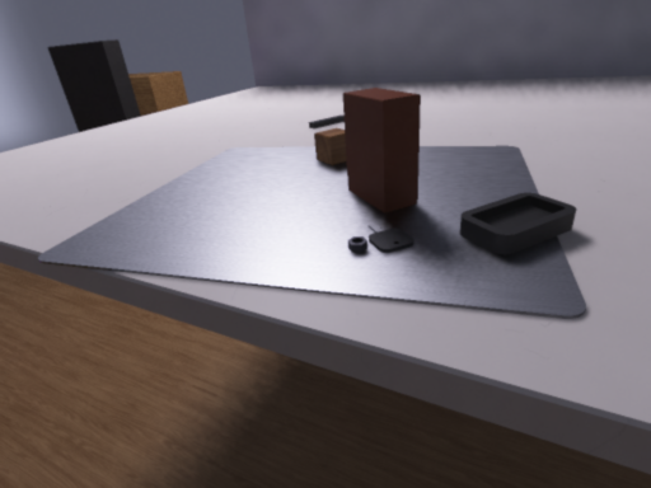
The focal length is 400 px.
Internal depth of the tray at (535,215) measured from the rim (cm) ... 0.8
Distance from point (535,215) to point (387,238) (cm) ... 11.5
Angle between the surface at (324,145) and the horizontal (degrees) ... 90
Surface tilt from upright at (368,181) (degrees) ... 0
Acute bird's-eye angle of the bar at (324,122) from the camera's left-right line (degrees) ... 36
